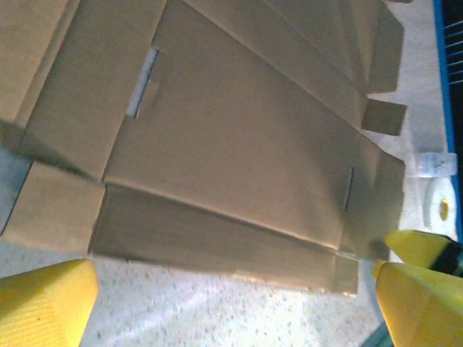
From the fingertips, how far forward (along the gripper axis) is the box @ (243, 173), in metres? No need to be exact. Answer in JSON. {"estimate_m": 0.16}
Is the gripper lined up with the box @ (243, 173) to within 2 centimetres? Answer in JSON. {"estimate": false}
